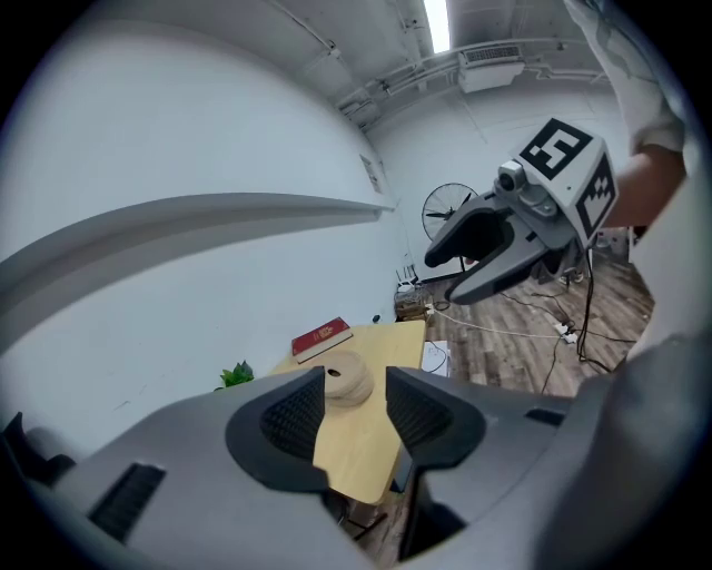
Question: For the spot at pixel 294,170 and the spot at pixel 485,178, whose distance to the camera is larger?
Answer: The spot at pixel 485,178

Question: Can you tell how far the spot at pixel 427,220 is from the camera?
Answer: 1.87 meters

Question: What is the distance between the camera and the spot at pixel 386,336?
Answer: 0.66 meters

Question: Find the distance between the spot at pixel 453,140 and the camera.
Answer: 1.96 meters

